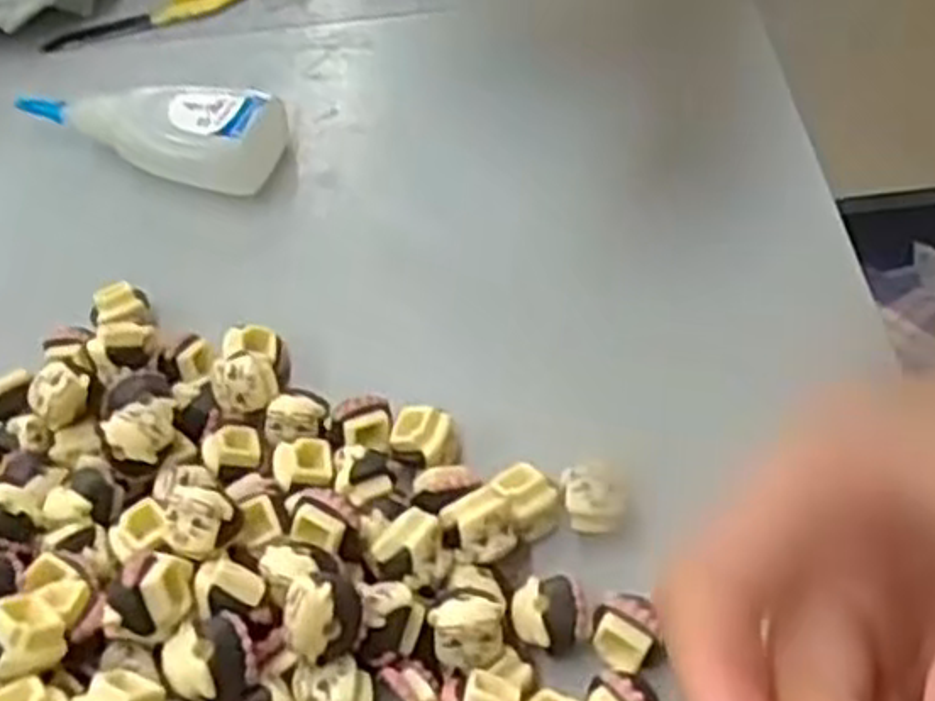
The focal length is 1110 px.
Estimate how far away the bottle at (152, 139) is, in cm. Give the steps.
Edge pixels: (15, 108), (289, 132)
Actual size: about 9.0 cm
Apparent size = sqrt((289 - 15)^2 + (132 - 108)^2) = 275 px
Distance = focal length * actual size / apparent size = 1110 * 9.0 / 275 = 36.3 cm
